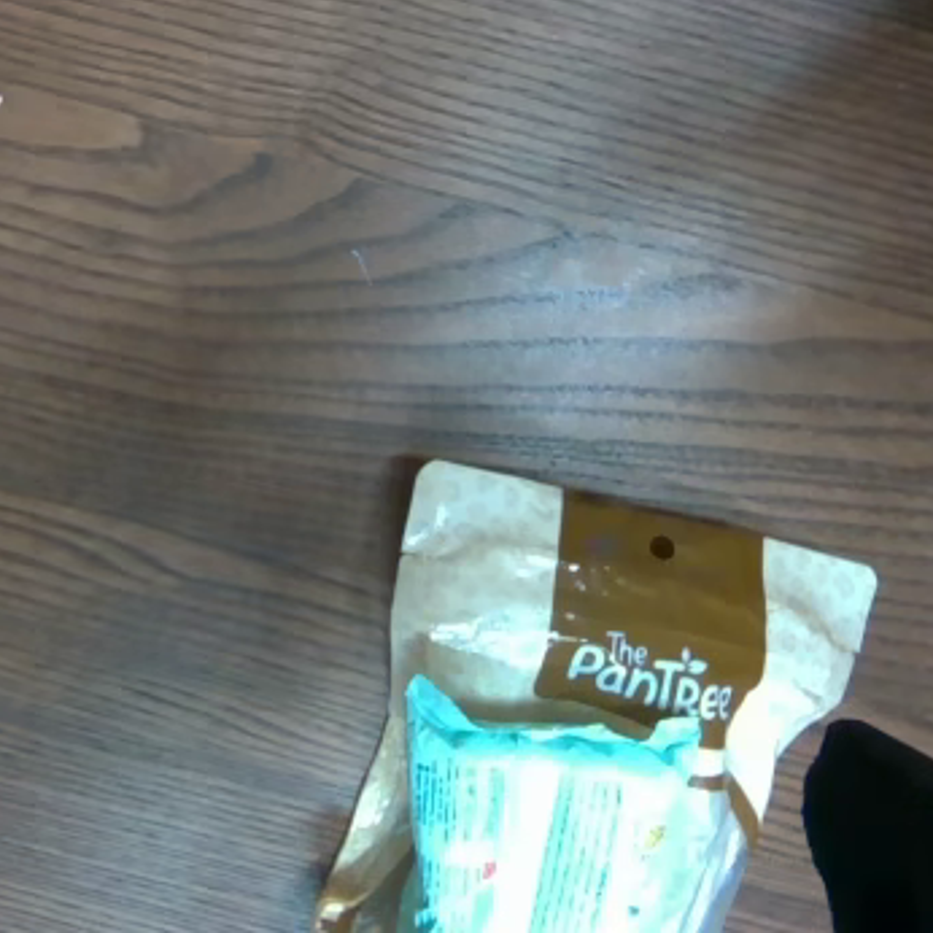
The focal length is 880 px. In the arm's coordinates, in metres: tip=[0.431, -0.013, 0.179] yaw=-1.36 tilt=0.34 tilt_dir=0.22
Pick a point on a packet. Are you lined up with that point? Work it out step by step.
Packet: at (610, 618)
Where the gripper would land: (381, 486)
Error right in the image ~ 0.065 m
Error up in the image ~ -0.030 m
Image right, in the arm's axes = (cos(yaw), sin(yaw)) = (cos(-1.36), sin(-1.36)) = (0.209, -0.978)
Image up, in the arm's axes = (-sin(yaw), cos(yaw)) = (0.978, 0.209)
Move = error right * image right + error up * image up = 0.065 * (0.209, -0.978) + (-0.030) * (0.978, 0.209) = (-0.016, -0.070) m
New position = tip + move = (0.431, -0.013) + (-0.016, -0.070) = (0.415, -0.083) m
Distance to move = sqrt((-0.016)**2 + (-0.070)**2) = 0.072 m
Lined up (within 0.02 m)? 0.072 >= 0.02, so no
